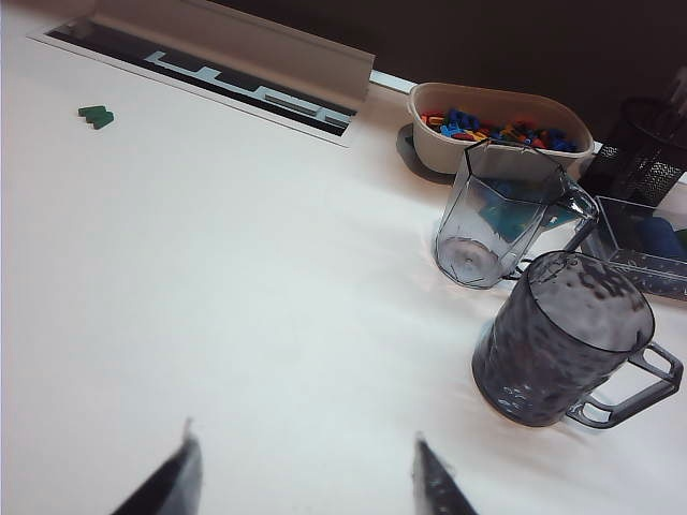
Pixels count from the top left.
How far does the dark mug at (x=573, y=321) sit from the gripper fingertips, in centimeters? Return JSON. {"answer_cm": 29.6}
